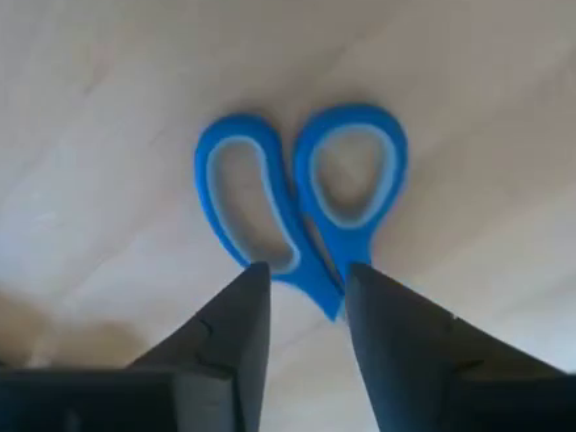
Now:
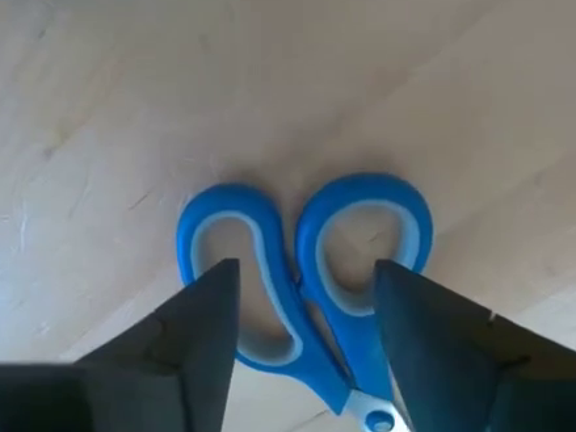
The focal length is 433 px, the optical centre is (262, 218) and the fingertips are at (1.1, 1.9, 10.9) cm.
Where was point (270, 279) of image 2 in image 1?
[273, 196]
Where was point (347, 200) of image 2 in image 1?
[337, 126]
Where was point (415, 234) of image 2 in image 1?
[394, 158]
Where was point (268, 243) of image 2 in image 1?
[270, 163]
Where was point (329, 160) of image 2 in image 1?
[321, 91]
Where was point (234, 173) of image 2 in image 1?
[240, 104]
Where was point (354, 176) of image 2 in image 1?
[343, 106]
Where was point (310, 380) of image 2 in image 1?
[309, 286]
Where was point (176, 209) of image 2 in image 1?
[193, 139]
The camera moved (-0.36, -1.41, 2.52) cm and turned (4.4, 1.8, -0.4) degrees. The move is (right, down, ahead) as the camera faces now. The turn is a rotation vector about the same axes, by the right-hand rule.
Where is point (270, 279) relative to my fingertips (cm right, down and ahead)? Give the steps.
Same point in image 1: (273, 196)
Lens distortion: small
With the camera's turn undone = (273, 196) rotated by (-4.4, -1.8, 0.4) degrees = (259, 229)
Disparity in y = 229 - 279 = -50 px
Pixels from centre = 229 - 218 = 11 px
Depth = (focal length * move down - pixels from centre * move ahead) / disparity = (433 * (-1.41) - 11 * 2.52) / (-50) = (-610.53 - 27.72) / (-50) = -638.25 / (-50) = 12.8 cm
Right of the camera = (x - centre x) * depth / focal length = (270 - 262) * 12.8 / 433 = 0.2 cm
Down from the camera = (y - centre y) * depth / focal length = (279 - 218) * 12.8 / 433 = 1.8 cm
Offset = (right, down, depth) - fingertips = (0.2, 1.8, 12.8) - (1.1, 1.9, 10.9) = (-0.9, -0.1, 1.9) cm
Between the fingers? no
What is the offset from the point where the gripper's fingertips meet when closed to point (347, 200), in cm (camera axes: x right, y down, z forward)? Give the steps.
Same point in image 1: (337, 126)
Lens distortion: small
With the camera's turn undone = (337, 126) rotated by (-4.4, -1.8, 0.4) degrees = (323, 161)
Disparity in y = 161 - 200 = -39 px
Pixels from centre = 161 - 218 = -57 px
Depth = (focal length * move down - pixels from centre * move ahead) / disparity = (433 * (-1.41) - (-57) * 2.52) / (-39) = (-610.53 - (-143.64)) / (-39) = -466.89 / (-39) = 12.0 cm
Right of the camera = (x - centre x) * depth / focal length = (347 - 262) * 12.0 / 433 = 2.4 cm
Down from the camera = (y - centre y) * depth / focal length = (200 - 218) * 12.0 / 433 = -0.5 cm
Offset = (right, down, depth) - fingertips = (2.4, -0.5, 12.0) - (1.1, 1.9, 10.9) = (1.3, -2.4, 1.1) cm
Between the fingers? no
